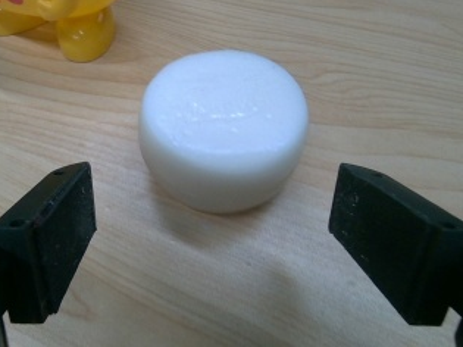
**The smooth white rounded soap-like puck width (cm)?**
6.0 cm.

